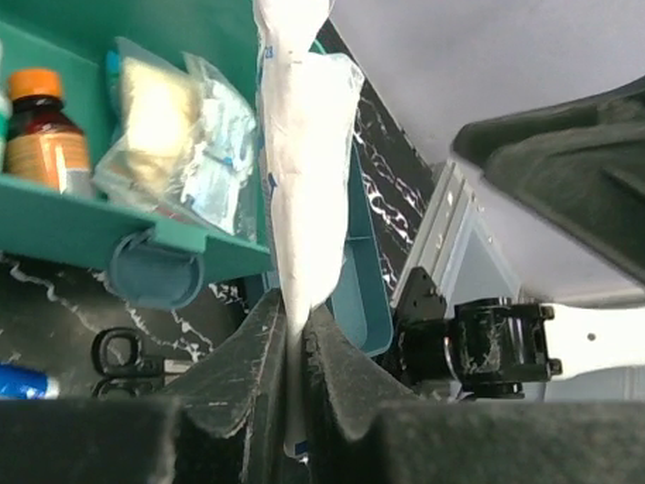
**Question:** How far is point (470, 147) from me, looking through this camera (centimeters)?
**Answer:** 21.1

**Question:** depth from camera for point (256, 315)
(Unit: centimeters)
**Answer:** 12.1

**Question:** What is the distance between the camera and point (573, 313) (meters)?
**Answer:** 0.478

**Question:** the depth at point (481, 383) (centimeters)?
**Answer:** 49.1

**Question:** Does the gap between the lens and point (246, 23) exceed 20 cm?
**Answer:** Yep.

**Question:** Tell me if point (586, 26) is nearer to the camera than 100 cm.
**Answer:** Yep.

